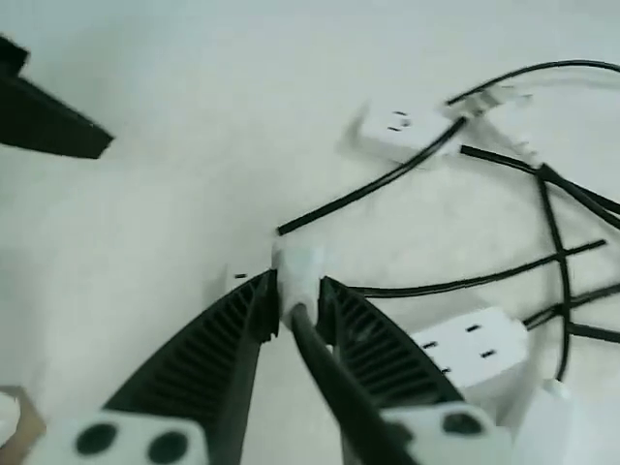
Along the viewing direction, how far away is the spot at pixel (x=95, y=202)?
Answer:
Close to 26.7 cm.
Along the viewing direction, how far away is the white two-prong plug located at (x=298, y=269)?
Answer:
Close to 13.5 cm.
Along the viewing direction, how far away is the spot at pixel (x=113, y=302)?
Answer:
Close to 23.6 cm.
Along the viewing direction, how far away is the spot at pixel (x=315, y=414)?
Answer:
Close to 20.1 cm.
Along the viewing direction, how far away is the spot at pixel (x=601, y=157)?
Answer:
Close to 24.9 cm.
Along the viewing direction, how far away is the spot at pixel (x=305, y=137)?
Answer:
Close to 27.5 cm.
